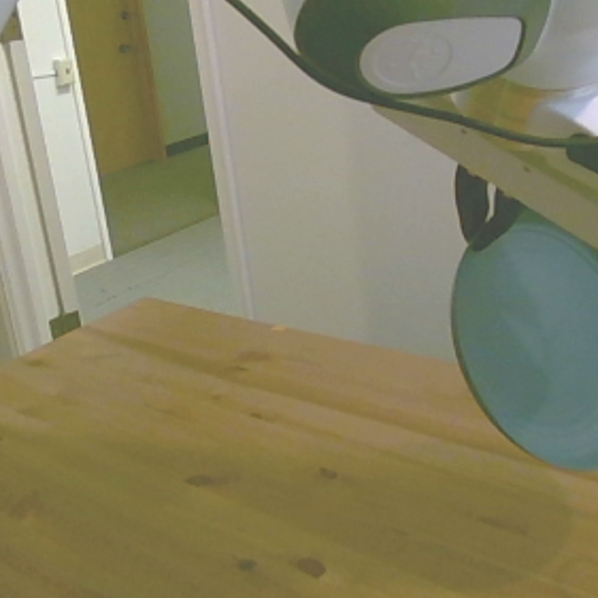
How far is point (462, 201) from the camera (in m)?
0.579
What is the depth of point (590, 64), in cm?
40.4
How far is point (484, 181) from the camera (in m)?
0.546
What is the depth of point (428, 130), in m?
0.537
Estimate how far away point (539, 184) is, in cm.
49.6
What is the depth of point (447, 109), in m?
0.512
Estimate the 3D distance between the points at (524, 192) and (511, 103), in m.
0.101
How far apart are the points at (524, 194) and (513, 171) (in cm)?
1.9
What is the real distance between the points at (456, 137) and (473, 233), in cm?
10.5
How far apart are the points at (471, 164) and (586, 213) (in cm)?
7.8
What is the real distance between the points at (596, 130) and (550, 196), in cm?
8.5
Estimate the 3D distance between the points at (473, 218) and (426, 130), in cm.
8.4
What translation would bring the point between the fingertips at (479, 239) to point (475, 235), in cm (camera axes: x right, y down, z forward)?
-0.5, -0.3, -0.8
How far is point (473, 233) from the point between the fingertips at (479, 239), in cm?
2.1
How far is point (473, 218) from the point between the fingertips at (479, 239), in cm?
4.0
